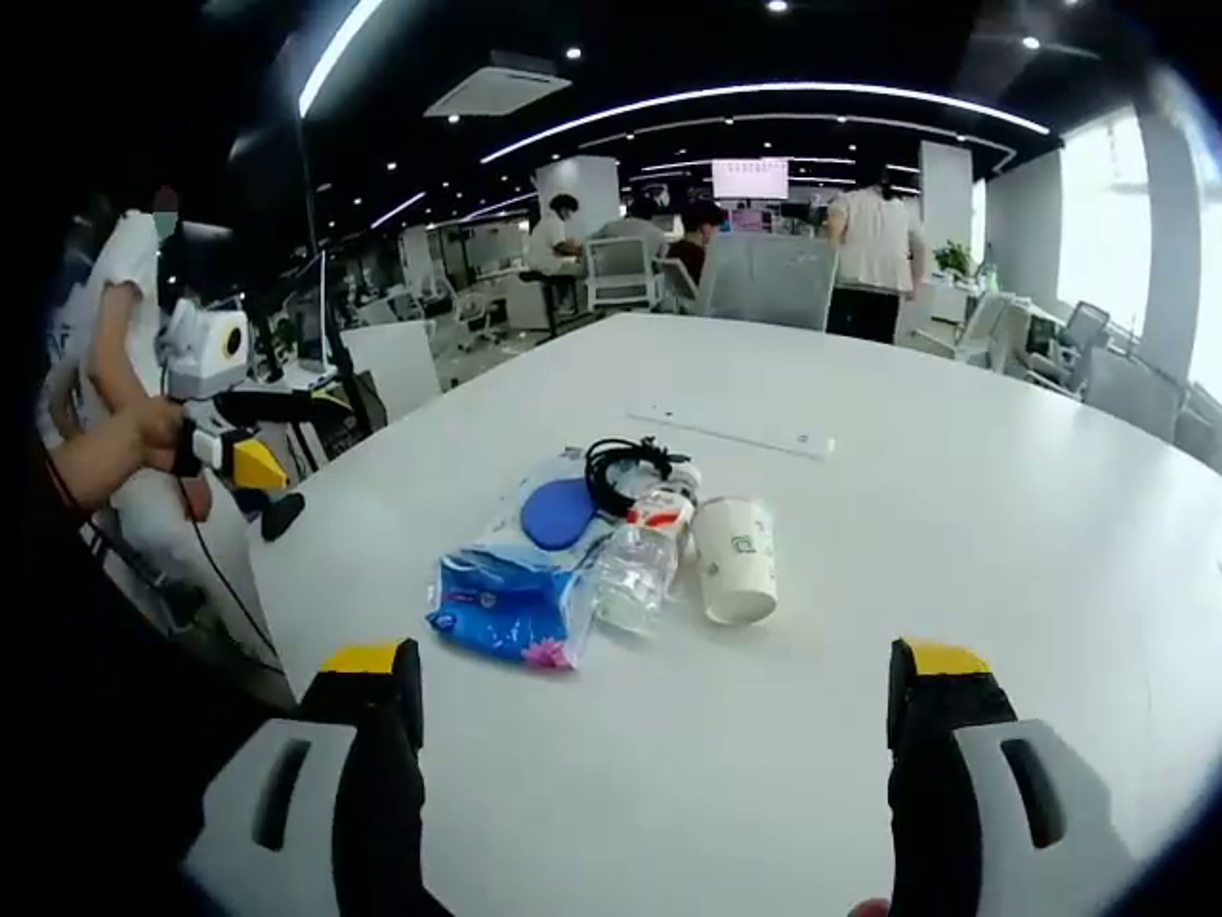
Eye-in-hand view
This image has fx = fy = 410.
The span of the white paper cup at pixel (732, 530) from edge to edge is 6 cm.
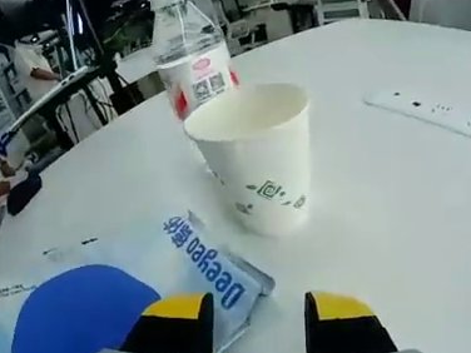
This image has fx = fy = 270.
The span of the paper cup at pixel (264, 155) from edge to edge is 6 cm.
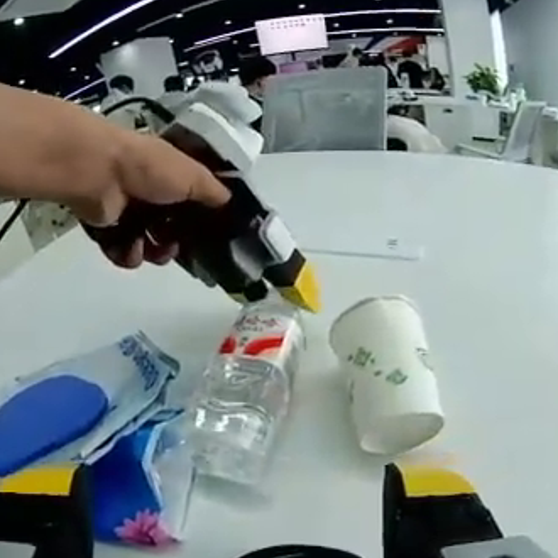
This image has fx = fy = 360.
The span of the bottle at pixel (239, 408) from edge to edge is 6 cm.
